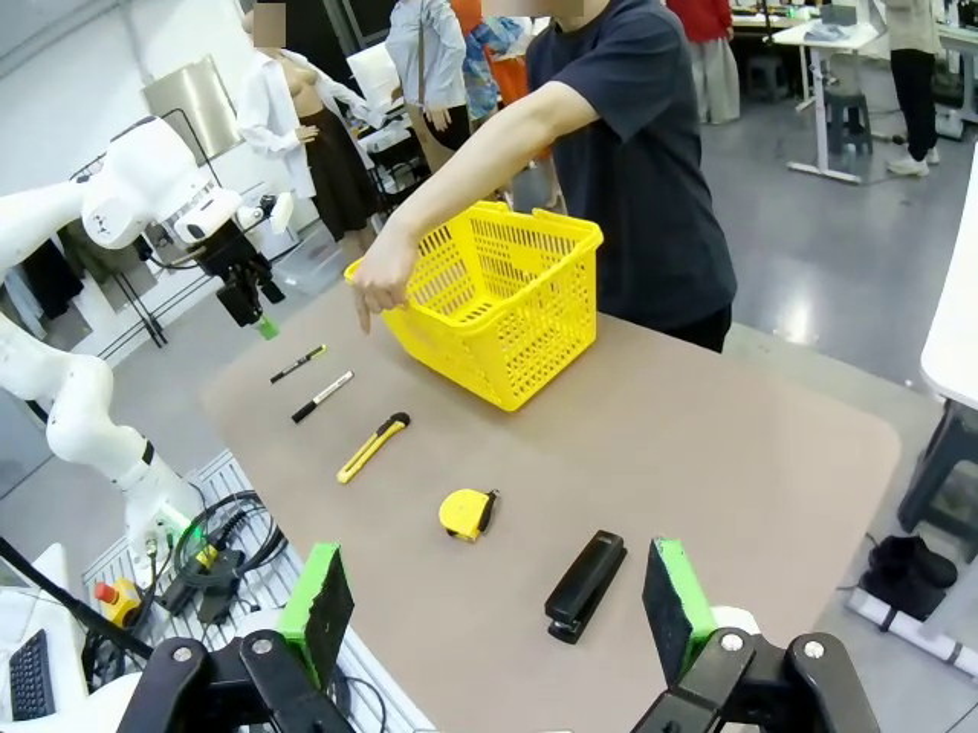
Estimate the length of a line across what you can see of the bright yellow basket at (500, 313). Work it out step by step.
Physical span ≈ 28.2 cm
Edges: (460, 383), (549, 212)
Span in the image = √((549 - 460)² + (383 - 212)²) = 193 px
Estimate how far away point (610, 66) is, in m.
0.65
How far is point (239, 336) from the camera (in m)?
3.36
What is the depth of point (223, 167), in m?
3.84
